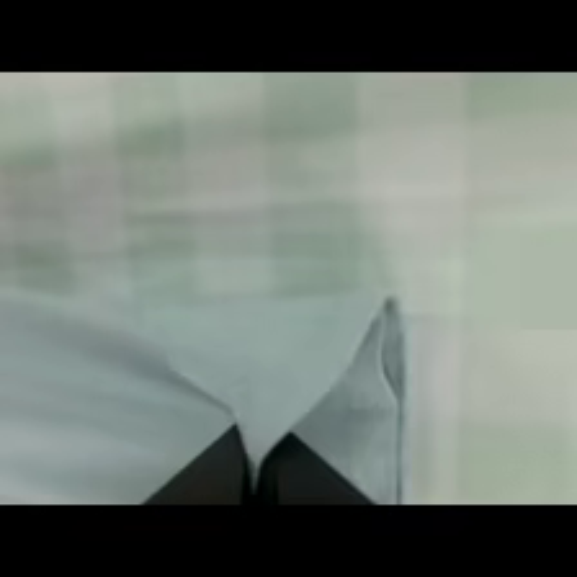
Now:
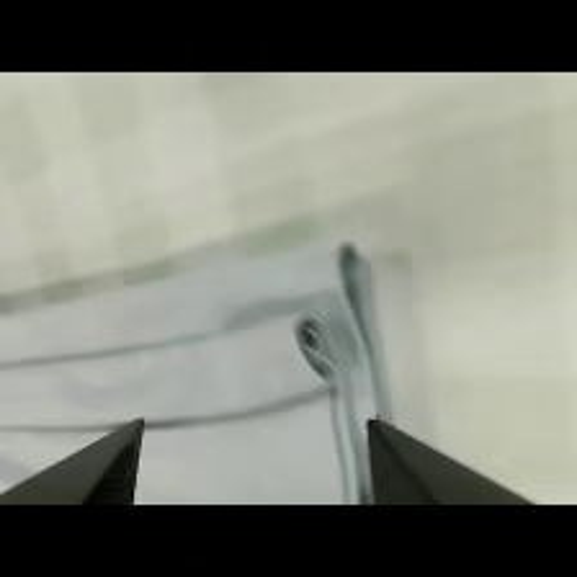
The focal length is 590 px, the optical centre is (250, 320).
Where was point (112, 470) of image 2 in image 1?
on the gripper
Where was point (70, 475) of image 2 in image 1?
on the gripper
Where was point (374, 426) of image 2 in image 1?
on the gripper
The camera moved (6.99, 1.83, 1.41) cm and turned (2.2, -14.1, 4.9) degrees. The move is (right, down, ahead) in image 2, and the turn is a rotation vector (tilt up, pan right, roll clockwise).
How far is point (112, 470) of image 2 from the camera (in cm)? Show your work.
Same point in image 1: it moves with the camera, so can't triangulate
Estimated depth: about 16.1 cm
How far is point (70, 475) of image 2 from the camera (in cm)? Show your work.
Same point in image 1: it moves with the camera, so can't triangulate
Estimated depth: about 14.7 cm
